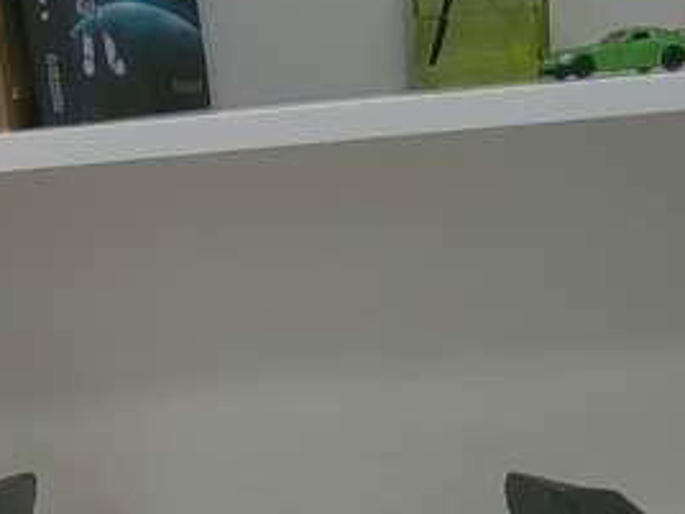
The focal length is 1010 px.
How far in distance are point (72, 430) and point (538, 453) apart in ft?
1.116

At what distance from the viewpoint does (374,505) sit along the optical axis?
0.768 m

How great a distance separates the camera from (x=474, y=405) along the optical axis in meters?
0.763

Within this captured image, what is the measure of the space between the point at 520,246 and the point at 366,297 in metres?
0.116

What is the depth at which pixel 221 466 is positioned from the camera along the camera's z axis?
29.52 inches

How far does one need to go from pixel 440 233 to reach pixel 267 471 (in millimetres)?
218

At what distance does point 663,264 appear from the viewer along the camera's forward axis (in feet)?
2.493

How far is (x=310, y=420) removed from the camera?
2.465 feet

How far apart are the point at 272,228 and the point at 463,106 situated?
0.880 feet

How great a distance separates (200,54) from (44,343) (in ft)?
0.781

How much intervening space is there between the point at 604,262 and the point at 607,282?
0.015m

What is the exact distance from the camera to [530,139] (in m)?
0.634

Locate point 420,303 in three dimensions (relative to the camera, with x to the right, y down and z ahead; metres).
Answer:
(0.054, 0.034, 0.745)

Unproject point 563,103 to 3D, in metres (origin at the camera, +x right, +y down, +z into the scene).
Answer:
(0.101, -0.071, 0.484)

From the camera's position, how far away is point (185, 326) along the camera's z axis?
729mm

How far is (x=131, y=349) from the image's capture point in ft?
2.387

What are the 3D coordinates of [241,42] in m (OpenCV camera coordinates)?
(-0.071, -0.148, 0.697)

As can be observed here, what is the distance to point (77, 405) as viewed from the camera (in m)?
0.730
